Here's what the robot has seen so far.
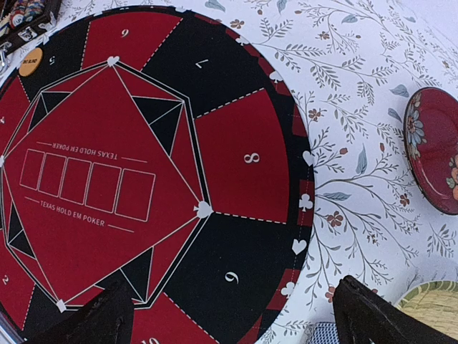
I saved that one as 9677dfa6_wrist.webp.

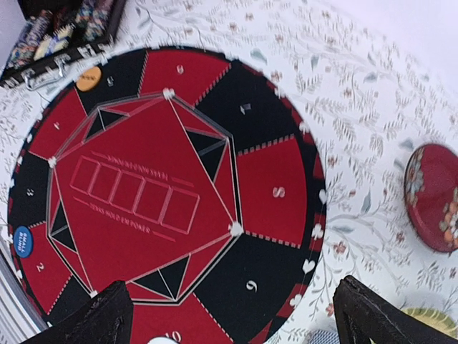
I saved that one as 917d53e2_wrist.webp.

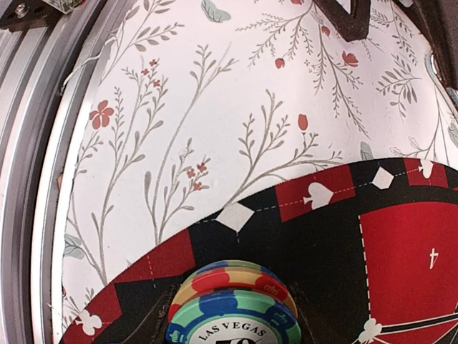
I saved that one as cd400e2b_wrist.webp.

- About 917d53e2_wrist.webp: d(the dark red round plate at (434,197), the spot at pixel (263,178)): 9.9 inches.
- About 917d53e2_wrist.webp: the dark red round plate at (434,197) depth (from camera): 10.2 inches.
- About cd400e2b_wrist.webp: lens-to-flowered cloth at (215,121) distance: 4.6 inches.
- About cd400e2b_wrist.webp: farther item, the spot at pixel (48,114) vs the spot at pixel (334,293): The spot at pixel (48,114).
